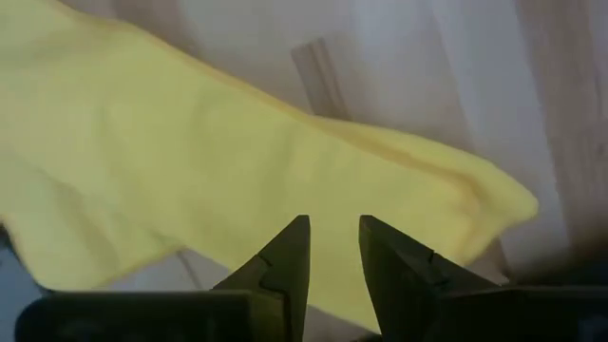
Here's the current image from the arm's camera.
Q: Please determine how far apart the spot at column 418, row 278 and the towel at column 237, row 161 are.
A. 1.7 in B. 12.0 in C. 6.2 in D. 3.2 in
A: C.
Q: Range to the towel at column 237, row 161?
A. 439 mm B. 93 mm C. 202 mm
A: C.
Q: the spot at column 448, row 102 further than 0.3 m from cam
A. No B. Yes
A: A.
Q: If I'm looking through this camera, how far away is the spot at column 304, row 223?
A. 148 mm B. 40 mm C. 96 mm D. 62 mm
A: C.
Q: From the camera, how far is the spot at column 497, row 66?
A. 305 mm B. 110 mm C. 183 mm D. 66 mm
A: C.
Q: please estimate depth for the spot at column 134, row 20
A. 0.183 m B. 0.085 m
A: A.
